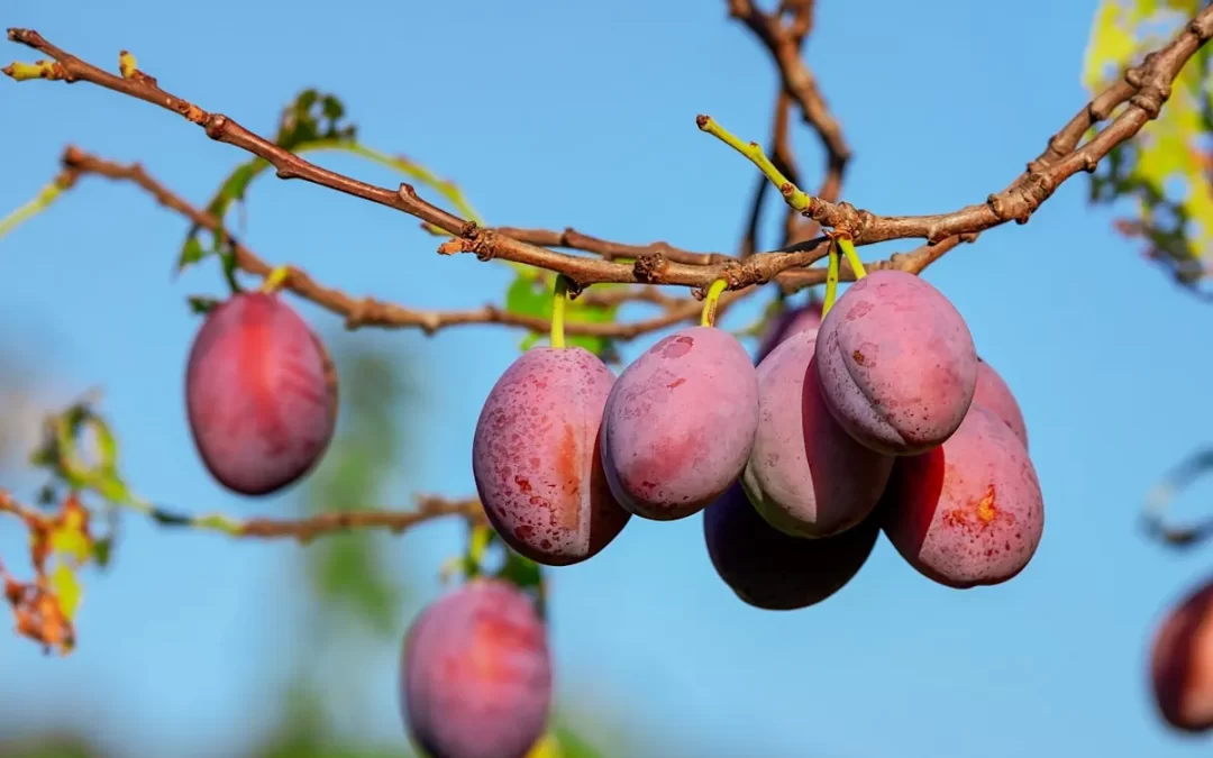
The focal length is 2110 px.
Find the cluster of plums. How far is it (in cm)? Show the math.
Pixel: (773, 450)
Endpoints: (472, 455), (1025, 445)
Apparent size = sqrt((1025 - 472)**2 + (455 - 445)**2) = 553 px
True size ~ 12.7 cm
Distance from the camera = focal length * true size / apparent size = 2110 * 12.7 / 553 = 48.5 cm
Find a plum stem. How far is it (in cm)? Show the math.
Pixel: (758, 162)
Endpoints: (699, 116), (809, 206)
Apparent size = sqrt((809 - 699)**2 + (206 - 116)**2) = 142 px
True size ~ 3.2 cm
Distance from the camera = focal length * true size / apparent size = 2110 * 3.2 / 142 = 47.5 cm
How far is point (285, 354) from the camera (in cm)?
72.2
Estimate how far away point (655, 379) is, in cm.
46.8
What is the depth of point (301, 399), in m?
0.717
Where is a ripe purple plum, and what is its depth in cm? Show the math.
Pixel: (547, 456)
Endpoints: (543, 347), (552, 565)
Apparent size = sqrt((552 - 543)**2 + (565 - 347)**2) = 218 px
True size ~ 5.1 cm
Distance from the camera = focal length * true size / apparent size = 2110 * 5.1 / 218 = 49.4 cm
